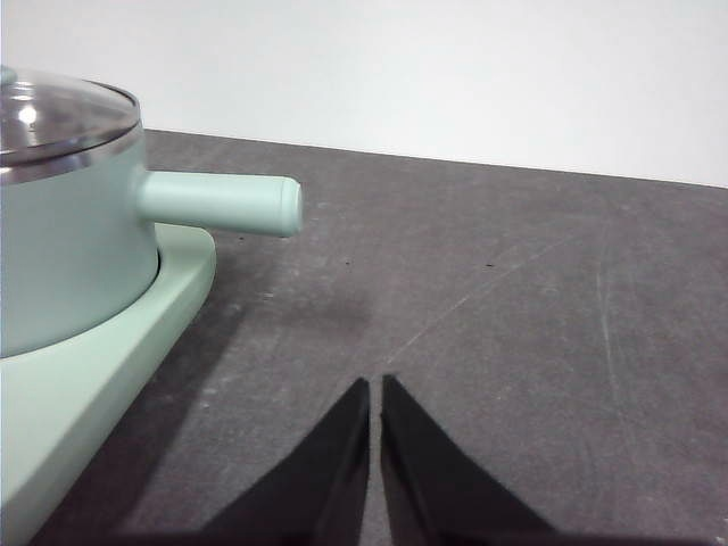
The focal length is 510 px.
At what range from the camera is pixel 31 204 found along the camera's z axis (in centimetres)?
21.1

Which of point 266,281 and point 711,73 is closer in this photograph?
point 266,281

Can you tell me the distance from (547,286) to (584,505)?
0.693ft

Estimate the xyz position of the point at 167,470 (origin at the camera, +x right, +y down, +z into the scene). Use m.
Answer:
(-0.101, 0.098, 0.253)

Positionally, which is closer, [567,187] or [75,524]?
[75,524]

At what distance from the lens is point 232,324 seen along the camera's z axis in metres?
0.356

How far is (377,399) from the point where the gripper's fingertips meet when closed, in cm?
18.7

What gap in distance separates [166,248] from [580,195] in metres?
0.498

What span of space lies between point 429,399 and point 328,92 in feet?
1.669

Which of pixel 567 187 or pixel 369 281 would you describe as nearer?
pixel 369 281

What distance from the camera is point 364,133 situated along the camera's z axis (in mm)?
715

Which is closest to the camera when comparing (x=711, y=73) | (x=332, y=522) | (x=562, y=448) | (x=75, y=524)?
(x=332, y=522)

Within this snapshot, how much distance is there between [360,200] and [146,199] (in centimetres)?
32.8

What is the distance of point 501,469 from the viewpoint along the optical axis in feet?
0.879

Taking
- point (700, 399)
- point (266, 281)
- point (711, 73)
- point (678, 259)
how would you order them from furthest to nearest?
1. point (711, 73)
2. point (678, 259)
3. point (266, 281)
4. point (700, 399)

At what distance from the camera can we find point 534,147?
697 mm

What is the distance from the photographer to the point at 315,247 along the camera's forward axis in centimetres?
46.5

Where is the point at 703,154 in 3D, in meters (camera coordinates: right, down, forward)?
(0.433, -0.154, 0.675)

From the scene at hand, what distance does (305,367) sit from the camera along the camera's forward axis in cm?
32.4

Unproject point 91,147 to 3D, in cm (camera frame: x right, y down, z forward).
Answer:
(-12.3, -5.4, 22.6)

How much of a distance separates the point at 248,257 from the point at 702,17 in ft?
1.945

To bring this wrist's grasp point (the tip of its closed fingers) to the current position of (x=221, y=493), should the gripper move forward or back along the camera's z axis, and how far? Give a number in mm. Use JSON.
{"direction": "forward", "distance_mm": 121}

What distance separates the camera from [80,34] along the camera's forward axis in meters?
0.692

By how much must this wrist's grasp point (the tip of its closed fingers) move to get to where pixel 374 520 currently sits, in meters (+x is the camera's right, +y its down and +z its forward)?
(0.000, 0.086, 0.116)

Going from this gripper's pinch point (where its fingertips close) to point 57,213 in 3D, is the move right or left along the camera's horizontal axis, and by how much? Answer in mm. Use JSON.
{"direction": "left", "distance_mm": 136}

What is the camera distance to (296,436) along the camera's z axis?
27.6cm

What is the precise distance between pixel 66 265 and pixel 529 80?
0.594m
